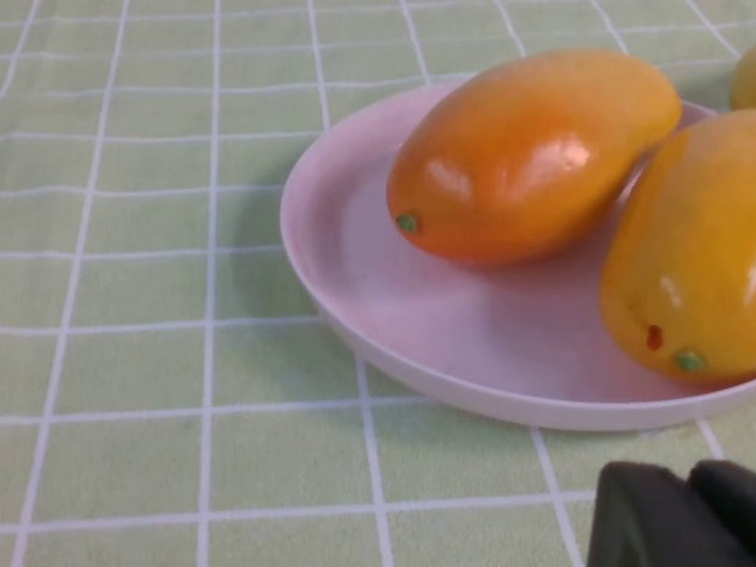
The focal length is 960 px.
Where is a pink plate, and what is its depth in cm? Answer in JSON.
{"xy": [510, 345], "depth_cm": 30.5}
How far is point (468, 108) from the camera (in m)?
0.308
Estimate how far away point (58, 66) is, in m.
0.455
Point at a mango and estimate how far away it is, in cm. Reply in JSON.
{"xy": [521, 157], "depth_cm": 29.5}
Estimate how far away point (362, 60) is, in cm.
45.4
